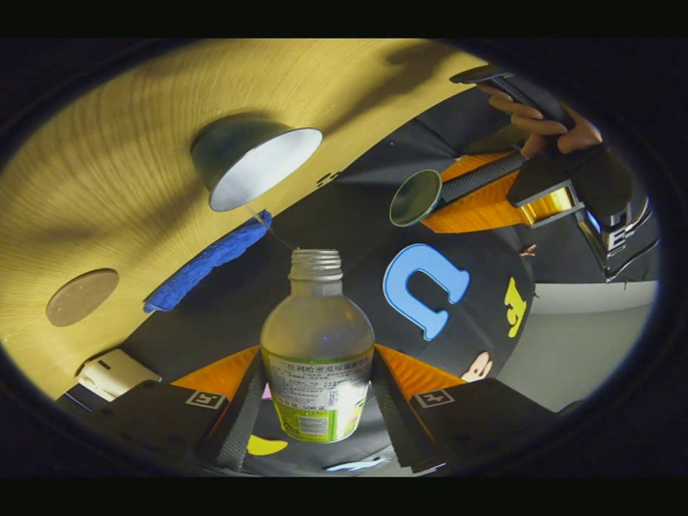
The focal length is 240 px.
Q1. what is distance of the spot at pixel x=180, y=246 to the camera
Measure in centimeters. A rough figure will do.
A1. 26 cm

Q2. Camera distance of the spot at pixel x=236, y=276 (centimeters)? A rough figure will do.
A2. 51 cm

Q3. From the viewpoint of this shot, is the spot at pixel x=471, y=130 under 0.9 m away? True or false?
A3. True

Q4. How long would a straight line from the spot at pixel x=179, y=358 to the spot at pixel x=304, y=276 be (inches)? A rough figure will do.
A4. 21 in

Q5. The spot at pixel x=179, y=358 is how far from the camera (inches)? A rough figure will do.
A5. 16 in

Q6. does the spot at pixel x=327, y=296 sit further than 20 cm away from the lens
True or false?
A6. False

